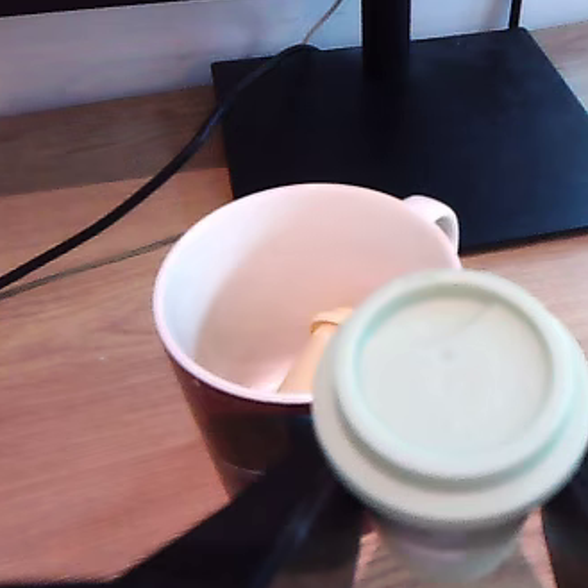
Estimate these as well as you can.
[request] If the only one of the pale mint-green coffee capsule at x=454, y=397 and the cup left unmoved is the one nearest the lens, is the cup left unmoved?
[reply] no
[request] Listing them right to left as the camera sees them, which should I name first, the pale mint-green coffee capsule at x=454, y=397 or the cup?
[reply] the pale mint-green coffee capsule
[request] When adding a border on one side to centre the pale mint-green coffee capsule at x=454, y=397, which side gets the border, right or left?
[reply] right
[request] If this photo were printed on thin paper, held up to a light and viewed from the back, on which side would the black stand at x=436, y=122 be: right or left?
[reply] left
